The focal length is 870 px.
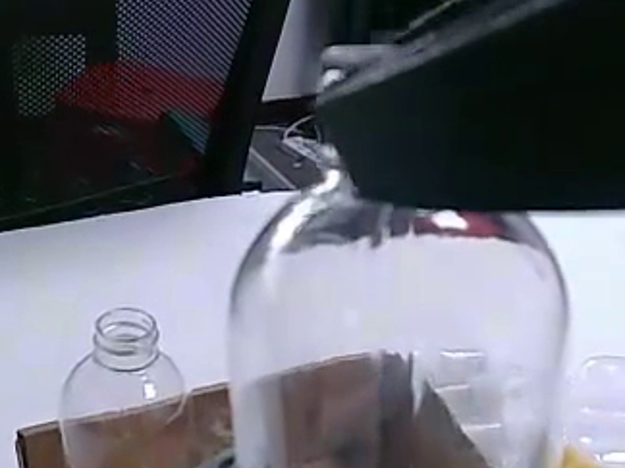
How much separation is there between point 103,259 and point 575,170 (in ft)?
1.61

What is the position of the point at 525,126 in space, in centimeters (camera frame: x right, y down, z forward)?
(1.6, -0.8, 6.7)

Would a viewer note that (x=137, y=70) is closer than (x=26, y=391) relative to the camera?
No

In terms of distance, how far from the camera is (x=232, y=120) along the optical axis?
0.74 metres

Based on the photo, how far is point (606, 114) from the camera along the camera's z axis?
0.204ft

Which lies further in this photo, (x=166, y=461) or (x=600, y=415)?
(x=600, y=415)

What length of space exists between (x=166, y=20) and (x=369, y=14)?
71.83 inches

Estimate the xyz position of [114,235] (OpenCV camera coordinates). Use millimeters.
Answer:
(-125, 2, 561)

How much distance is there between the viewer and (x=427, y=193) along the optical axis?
0.08 metres

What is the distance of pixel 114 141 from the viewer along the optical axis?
68.8 cm

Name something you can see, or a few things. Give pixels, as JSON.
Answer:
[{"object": "clear round-shouldered plastic bottle", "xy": [392, 395]}]

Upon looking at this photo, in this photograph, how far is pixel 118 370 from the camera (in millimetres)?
272

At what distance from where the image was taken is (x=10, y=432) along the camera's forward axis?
0.40 metres

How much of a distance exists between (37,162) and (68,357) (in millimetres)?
257

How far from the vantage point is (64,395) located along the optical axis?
0.28 meters

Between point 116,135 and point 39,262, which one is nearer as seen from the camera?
point 39,262

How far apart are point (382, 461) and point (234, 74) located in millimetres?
623

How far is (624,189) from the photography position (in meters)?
0.06
